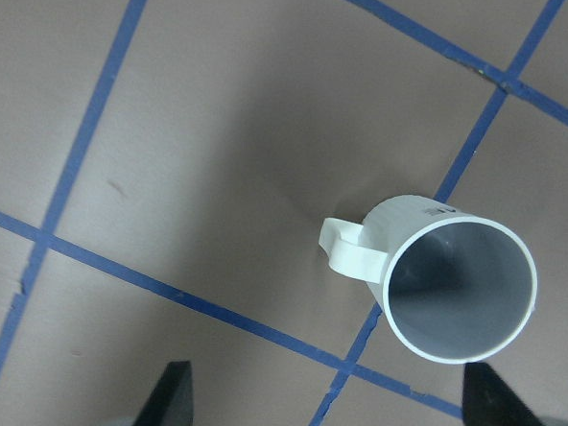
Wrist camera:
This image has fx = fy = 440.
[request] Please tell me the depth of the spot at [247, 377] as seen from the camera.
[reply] The camera is 34.0 cm from the spot at [247, 377].
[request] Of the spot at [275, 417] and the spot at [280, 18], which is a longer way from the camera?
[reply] The spot at [275, 417] is farther.
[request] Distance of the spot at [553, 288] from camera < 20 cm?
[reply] no
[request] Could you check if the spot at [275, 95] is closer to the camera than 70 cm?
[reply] yes
